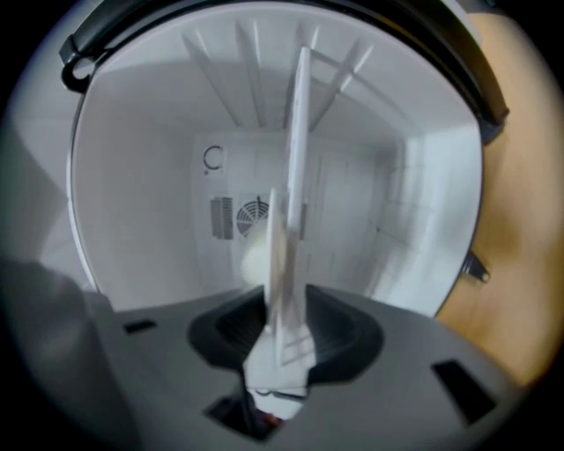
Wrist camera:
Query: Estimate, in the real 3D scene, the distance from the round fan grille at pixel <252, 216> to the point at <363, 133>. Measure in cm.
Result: 24.1 centimetres
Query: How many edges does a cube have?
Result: A cube has 12 edges.
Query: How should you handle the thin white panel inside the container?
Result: Grip it gently and avoid bending it.
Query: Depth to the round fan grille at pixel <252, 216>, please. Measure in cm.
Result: 24.0 centimetres
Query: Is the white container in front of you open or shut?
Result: It's open, and I can see right down inside it.
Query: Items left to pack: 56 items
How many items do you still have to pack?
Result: I still have 56 items to pack.
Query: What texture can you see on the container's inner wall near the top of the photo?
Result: It has raised ridges running along it.
